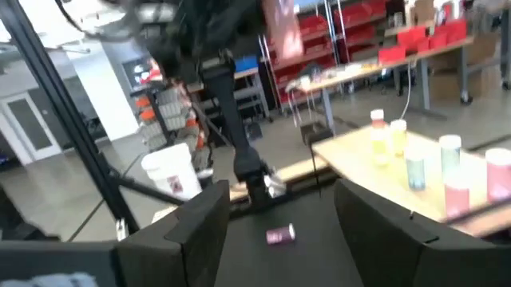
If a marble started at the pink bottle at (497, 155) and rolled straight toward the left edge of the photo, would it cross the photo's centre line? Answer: yes
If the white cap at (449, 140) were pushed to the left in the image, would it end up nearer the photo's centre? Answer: yes
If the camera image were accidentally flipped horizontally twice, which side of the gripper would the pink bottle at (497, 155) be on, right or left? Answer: right
